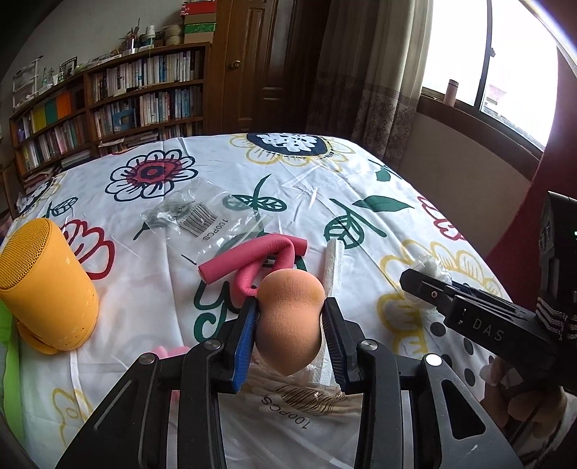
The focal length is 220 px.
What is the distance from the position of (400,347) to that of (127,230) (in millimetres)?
275

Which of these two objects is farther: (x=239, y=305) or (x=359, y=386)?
(x=239, y=305)

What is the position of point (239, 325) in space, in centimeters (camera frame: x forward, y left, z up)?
(8.7, 2.1, -3.4)

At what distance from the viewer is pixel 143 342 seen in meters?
0.12

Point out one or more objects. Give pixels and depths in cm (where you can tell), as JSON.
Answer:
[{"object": "peach sponge", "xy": [289, 323], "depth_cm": 9.3}, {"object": "desk", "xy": [224, 173], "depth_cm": 28.3}, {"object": "green bin", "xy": [9, 346]}, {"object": "yellow speaker", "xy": [43, 292]}]

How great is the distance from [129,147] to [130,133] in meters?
0.10

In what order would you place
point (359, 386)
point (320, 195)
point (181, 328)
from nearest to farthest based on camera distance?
point (359, 386)
point (181, 328)
point (320, 195)

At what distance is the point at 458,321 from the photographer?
90 mm

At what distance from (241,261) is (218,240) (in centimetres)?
5.0

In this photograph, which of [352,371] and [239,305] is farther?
[239,305]

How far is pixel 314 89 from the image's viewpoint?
131.8cm

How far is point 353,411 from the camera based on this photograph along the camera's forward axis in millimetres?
108

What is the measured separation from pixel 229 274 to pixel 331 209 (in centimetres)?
14.5

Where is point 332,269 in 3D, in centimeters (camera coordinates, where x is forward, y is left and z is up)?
(18.7, -3.7, -2.1)

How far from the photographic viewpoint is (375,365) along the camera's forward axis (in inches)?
2.46

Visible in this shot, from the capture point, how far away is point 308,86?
141.6cm

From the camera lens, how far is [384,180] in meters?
0.35

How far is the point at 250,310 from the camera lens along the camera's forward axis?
100 millimetres
